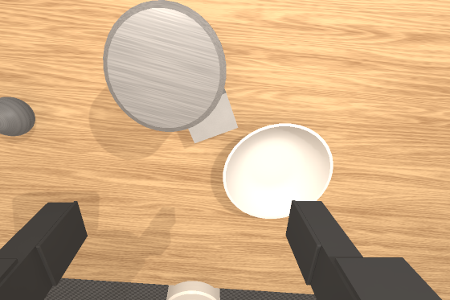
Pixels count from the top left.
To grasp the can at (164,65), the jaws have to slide left.
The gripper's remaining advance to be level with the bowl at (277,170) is 166 millimeters.
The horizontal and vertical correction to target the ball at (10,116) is 179 millimeters left and 11 millimeters up.
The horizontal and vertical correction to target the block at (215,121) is 19 millimeters right and 4 millimeters up.
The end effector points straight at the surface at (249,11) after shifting 49 millimeters right and 100 millimeters up.
